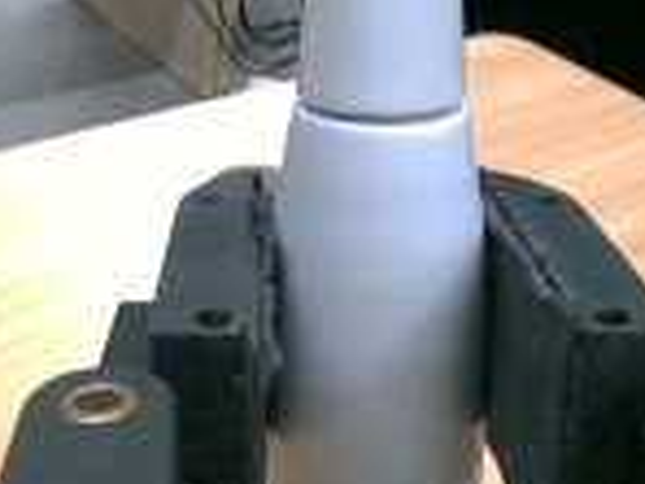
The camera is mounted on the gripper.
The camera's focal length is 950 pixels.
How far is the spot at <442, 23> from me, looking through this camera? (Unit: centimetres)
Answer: 8.9 cm
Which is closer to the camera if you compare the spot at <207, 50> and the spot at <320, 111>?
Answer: the spot at <320, 111>
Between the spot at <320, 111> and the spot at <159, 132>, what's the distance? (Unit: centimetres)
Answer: 37.0 cm
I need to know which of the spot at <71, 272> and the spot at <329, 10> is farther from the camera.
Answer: the spot at <71, 272>
